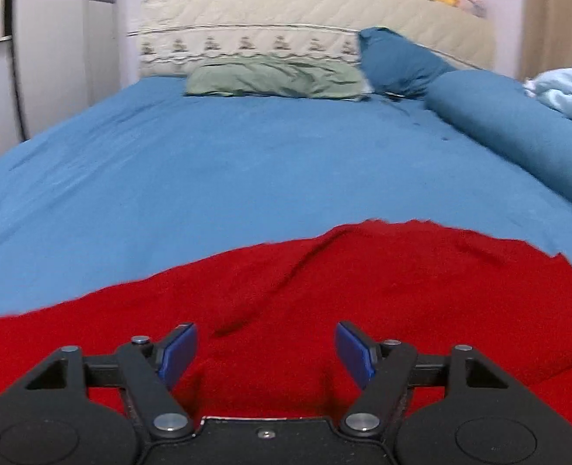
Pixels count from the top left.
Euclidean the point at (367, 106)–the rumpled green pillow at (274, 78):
12.1 inches.
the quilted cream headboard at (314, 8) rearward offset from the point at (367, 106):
9.0 inches.
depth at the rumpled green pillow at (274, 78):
38.5 inches.
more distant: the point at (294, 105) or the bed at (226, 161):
The point at (294, 105).
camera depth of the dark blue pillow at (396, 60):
45.3 inches.
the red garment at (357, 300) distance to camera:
9.2 inches.
